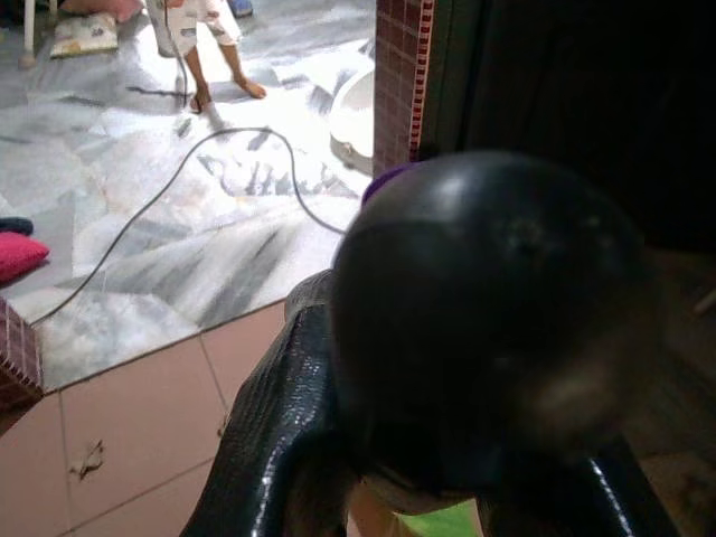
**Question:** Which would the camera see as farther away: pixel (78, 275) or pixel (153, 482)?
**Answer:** pixel (78, 275)

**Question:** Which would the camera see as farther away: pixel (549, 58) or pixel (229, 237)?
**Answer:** pixel (229, 237)

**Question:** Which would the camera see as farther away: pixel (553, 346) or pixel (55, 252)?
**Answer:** pixel (55, 252)

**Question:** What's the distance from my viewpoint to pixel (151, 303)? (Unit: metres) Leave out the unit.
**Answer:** 1.082

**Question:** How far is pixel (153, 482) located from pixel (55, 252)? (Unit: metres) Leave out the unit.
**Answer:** 0.720

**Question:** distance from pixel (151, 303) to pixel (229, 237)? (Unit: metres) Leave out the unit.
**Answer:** 0.266

